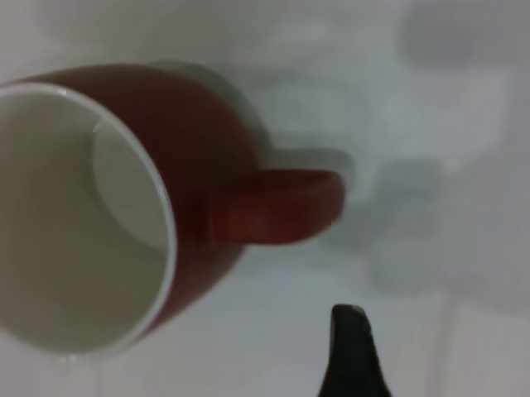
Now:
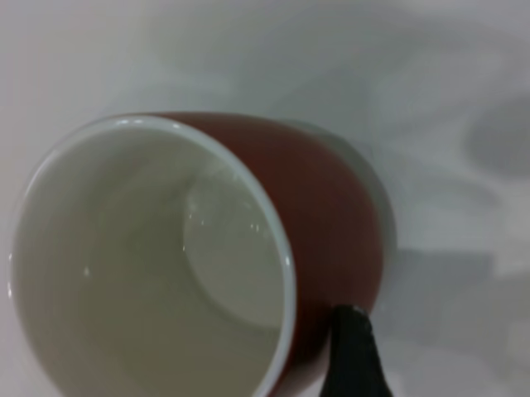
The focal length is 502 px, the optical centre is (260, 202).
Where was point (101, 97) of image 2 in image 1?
out of view
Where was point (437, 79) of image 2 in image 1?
out of view
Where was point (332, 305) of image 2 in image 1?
on the gripper
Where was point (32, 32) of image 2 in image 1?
out of view
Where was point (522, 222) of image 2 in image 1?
[15, 37]
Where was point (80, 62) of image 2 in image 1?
out of view
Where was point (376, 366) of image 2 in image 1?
on the gripper
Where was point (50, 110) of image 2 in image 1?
out of view
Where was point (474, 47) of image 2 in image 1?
out of view
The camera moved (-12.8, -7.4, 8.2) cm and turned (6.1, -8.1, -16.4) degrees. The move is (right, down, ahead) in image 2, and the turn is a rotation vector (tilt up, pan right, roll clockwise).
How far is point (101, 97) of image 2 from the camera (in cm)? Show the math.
Match in image 1: out of view, so can't triangulate
Depth by eye ≈ 20.6 cm
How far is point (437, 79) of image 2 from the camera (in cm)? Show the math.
Match in image 1: out of view, so can't triangulate
Depth by eye ≈ 15.7 cm
